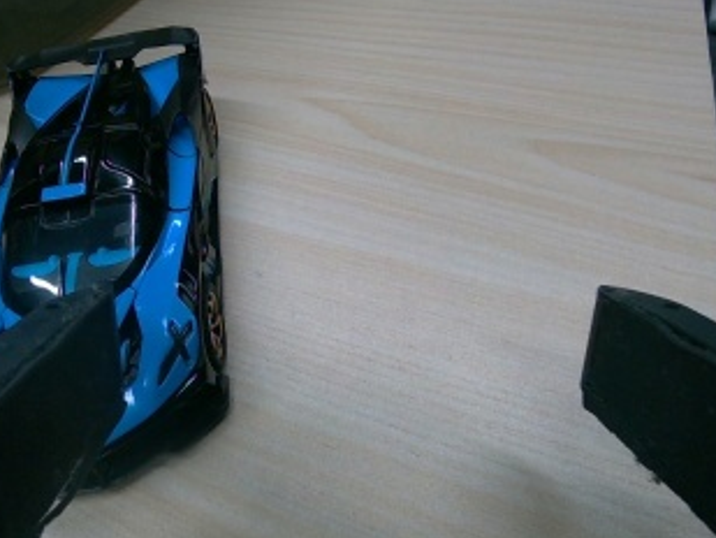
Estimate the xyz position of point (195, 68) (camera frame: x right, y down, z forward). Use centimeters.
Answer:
(-5.5, -6.8, 16.5)

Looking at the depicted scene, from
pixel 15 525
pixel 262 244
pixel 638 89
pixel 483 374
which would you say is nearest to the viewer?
pixel 15 525

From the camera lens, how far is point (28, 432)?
0.057 m

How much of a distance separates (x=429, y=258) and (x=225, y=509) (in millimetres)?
85

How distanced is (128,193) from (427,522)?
104 mm

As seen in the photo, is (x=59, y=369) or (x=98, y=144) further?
(x=98, y=144)

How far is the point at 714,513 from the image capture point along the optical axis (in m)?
0.070

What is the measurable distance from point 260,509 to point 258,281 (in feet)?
0.204

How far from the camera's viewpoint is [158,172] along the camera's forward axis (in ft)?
0.433

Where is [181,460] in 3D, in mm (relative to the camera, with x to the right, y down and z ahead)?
(-41, 44, 113)

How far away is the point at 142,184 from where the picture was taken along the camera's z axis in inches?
4.98

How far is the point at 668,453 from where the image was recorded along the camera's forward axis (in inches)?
3.01

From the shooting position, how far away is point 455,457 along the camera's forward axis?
114mm

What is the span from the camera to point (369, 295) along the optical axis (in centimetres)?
14.2

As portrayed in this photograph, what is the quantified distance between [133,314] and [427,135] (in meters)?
0.123

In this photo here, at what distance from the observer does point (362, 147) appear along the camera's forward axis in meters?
0.183

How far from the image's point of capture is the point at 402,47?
226 millimetres

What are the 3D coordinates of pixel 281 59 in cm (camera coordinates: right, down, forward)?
(-3.5, -9.5, 22.4)

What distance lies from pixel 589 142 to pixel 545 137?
0.046 ft

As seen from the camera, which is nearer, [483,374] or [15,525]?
[15,525]

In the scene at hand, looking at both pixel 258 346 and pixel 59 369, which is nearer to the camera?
pixel 59 369

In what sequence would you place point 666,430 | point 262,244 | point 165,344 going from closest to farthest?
1. point 666,430
2. point 165,344
3. point 262,244

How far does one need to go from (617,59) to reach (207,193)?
0.176 metres
